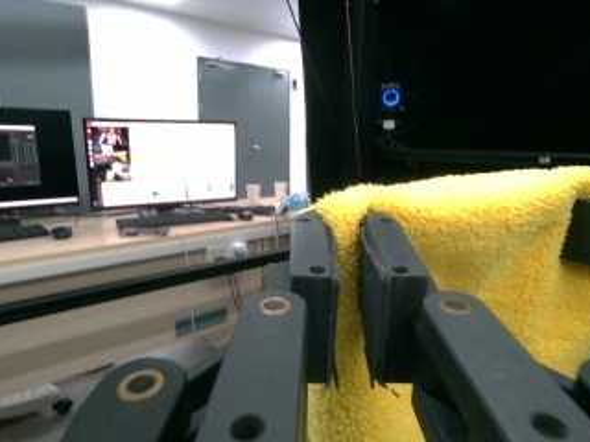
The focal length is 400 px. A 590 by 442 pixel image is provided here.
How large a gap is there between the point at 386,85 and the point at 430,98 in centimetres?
16.5

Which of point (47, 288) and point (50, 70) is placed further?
point (50, 70)

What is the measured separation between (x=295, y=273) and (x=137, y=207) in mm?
1712

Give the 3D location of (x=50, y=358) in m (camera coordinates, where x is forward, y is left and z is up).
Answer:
(1.244, 0.758, -0.427)

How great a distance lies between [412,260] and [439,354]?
0.022 metres

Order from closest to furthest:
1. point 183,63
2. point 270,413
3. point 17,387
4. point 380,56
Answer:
1. point 270,413
2. point 17,387
3. point 380,56
4. point 183,63

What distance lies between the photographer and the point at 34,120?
1.439 metres

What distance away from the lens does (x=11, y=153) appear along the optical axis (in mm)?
1416

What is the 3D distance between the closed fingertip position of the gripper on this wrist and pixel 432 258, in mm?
36

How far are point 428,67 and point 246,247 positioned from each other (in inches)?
35.92

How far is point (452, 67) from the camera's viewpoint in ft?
4.085

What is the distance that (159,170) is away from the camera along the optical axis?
167.4cm

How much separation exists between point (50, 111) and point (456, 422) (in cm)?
172.9

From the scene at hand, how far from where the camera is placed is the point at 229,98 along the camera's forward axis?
14.781 feet

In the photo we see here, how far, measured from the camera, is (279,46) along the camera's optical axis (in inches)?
178.92

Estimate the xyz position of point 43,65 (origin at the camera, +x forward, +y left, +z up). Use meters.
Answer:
(1.606, 1.007, 0.624)

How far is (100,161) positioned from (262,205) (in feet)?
2.439

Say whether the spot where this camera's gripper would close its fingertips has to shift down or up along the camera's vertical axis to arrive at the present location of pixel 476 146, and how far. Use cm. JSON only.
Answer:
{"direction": "up", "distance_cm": 23.7}

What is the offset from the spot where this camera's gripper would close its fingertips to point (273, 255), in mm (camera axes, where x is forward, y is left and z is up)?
(1157, 78, -100)

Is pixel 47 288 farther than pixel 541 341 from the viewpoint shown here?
Yes

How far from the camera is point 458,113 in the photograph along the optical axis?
1252 mm

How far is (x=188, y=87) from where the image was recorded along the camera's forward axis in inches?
154.28

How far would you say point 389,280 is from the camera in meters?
0.076

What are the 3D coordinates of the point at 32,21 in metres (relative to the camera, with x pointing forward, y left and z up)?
(1.559, 1.021, 0.778)

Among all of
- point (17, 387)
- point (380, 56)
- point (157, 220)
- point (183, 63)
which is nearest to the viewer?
point (17, 387)

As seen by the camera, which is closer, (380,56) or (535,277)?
(535,277)

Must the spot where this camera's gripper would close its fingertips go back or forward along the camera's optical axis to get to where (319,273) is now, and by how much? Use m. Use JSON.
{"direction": "back", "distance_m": 0.034}
